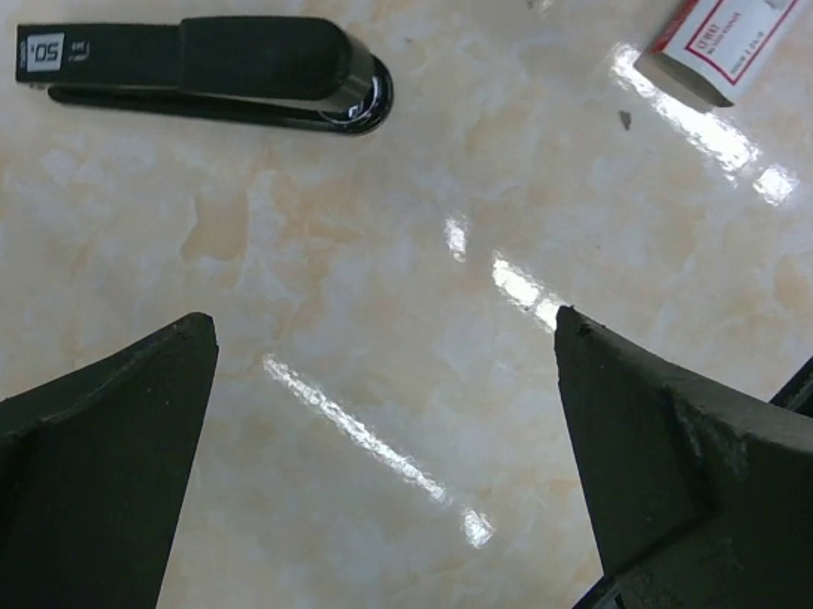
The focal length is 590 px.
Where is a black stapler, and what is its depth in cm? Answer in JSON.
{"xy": [296, 72], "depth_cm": 19.0}
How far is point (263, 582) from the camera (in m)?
0.283
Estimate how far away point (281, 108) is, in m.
0.254
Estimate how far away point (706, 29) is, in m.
0.230
